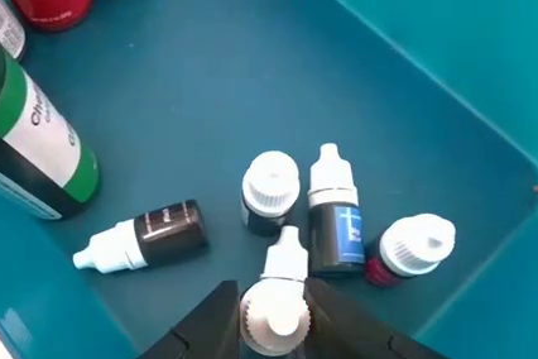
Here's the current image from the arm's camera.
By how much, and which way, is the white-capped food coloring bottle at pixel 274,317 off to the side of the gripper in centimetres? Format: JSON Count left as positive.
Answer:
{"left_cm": 0.2}
